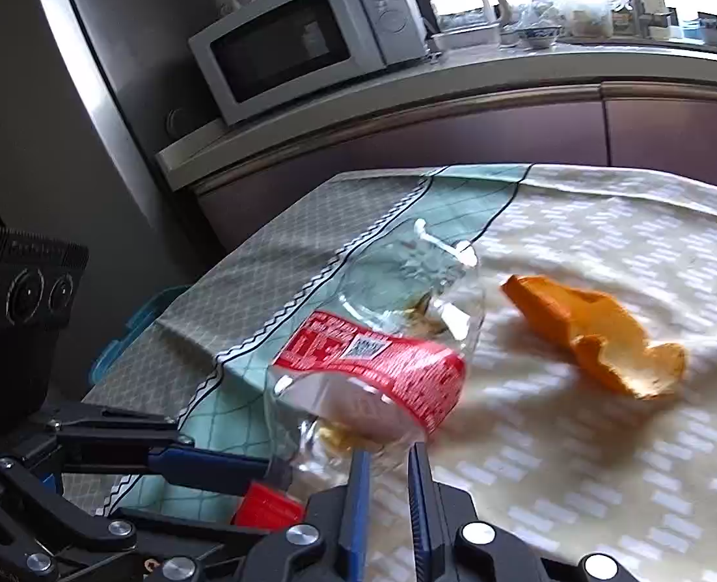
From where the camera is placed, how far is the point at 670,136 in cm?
46.2

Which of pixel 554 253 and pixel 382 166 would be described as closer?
pixel 554 253

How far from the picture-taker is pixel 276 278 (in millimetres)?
316

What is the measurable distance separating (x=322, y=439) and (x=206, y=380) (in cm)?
13.8

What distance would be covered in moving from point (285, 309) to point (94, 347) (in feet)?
3.110

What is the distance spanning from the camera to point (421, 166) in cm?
60.9

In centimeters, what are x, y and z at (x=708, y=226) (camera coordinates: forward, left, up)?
(18.9, -23.0, 5.7)

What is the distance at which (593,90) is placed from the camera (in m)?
0.469

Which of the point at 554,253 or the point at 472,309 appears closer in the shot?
the point at 472,309

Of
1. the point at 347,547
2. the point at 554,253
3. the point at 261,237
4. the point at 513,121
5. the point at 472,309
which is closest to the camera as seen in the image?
the point at 347,547

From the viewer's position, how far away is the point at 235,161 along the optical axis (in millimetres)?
664

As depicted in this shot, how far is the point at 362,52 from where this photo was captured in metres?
0.672

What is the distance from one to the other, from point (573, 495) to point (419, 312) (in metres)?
0.125

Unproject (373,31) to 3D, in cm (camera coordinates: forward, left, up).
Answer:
(65.8, -1.9, 51.0)

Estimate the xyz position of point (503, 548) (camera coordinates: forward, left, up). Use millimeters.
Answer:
(63, -29, -50)

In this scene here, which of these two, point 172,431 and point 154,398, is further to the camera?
point 154,398

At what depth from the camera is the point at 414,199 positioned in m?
0.346

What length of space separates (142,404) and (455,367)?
22.9 centimetres

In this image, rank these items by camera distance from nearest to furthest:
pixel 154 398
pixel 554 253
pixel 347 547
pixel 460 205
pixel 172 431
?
pixel 347 547 → pixel 172 431 → pixel 554 253 → pixel 154 398 → pixel 460 205

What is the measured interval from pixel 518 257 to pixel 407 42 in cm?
64.5

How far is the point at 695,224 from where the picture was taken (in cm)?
19.6

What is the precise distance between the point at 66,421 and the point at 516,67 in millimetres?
624

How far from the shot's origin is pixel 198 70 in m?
0.832
